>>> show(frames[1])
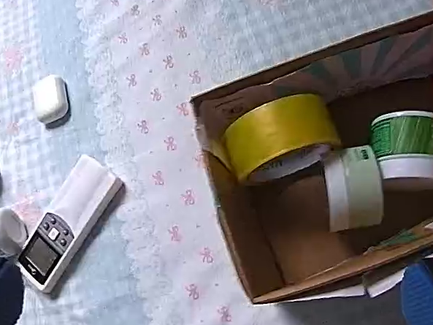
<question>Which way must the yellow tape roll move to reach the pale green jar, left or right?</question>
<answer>right</answer>
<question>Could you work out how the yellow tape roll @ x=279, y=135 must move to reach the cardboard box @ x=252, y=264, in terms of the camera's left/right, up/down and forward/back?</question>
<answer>2.0 centimetres to the left; 10.0 centimetres down; 0.4 centimetres back</answer>
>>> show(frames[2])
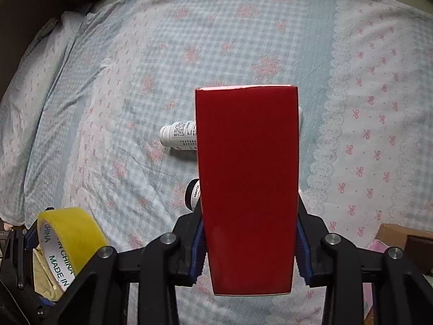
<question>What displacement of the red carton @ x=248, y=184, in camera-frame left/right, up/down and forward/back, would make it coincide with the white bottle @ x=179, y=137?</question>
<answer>11.3 centimetres to the left; 2.5 centimetres up; 25.5 centimetres forward</answer>
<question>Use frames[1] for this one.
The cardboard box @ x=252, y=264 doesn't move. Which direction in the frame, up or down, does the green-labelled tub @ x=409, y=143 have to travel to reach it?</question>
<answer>down</answer>
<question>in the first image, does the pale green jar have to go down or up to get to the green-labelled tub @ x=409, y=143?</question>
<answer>up</answer>
